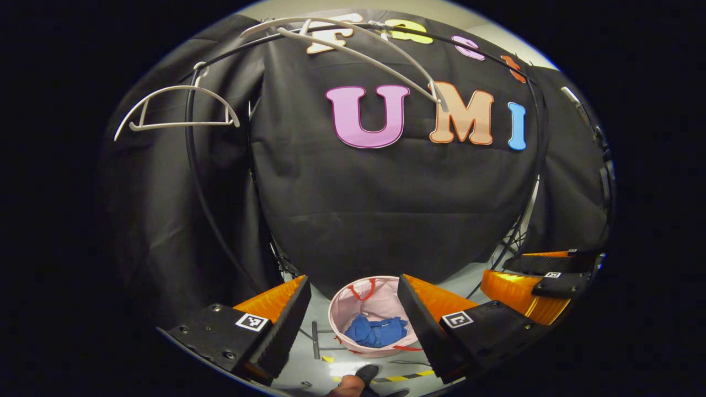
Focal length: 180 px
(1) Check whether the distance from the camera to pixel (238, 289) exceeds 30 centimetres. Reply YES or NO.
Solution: YES
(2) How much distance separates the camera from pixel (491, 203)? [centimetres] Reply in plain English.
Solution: The z-distance from the camera to pixel (491, 203) is 62.3 centimetres.
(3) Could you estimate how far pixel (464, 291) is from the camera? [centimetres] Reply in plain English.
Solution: The distance between the lens and pixel (464, 291) is 83.5 centimetres.
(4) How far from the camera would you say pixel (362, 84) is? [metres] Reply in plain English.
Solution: Seen from the camera, pixel (362, 84) lies at a depth of 0.489 metres.
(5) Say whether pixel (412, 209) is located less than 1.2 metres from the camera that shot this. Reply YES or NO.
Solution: YES
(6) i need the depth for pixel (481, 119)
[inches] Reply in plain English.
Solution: Along the camera's viewing axis, pixel (481, 119) is 19.0 inches out.
